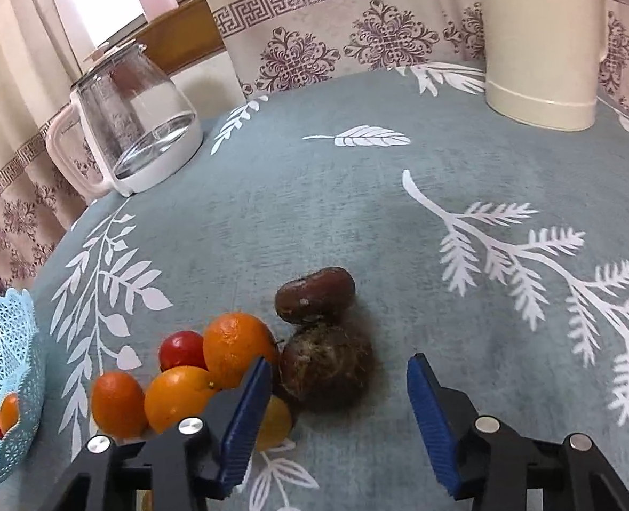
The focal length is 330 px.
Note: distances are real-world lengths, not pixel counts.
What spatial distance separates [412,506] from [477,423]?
0.210 feet

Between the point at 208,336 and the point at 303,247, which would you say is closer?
the point at 208,336

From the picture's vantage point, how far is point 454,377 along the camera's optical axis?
0.415 feet

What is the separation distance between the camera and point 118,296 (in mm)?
247

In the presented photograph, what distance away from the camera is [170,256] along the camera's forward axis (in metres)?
0.26

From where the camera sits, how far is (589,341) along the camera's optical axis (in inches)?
4.31

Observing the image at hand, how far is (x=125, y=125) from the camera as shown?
36.2cm

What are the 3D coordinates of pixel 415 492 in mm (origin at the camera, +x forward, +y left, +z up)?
(99, -38, -92)

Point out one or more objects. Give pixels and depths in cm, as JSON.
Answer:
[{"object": "dark round fruit", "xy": [326, 361], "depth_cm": 13.0}, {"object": "bench", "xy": [342, 204], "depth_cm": 22.6}]

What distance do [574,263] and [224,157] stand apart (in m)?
0.34

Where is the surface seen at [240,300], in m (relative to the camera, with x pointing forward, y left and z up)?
(0.199, 0.046, -0.027)

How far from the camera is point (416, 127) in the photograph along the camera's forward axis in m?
0.27

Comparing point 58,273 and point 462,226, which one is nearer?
point 462,226

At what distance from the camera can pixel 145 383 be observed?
0.18 metres

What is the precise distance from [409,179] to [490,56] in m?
0.18

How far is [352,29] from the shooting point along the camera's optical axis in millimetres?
423

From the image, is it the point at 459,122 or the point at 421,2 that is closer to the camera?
the point at 459,122

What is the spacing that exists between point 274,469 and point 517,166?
24.6 cm
